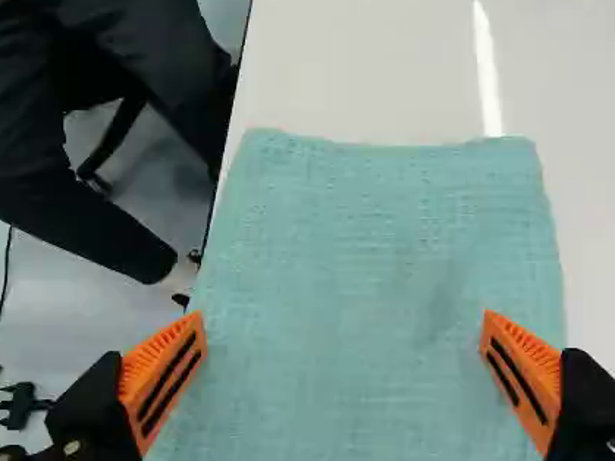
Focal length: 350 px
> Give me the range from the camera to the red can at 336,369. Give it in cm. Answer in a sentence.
I can't answer that: there isn't a red can in the photo.
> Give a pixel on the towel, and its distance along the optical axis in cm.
369,220, 21.4 cm
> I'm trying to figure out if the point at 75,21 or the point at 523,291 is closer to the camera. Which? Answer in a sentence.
Of the point at 75,21 and the point at 523,291, the lower depth value goes to the point at 523,291.
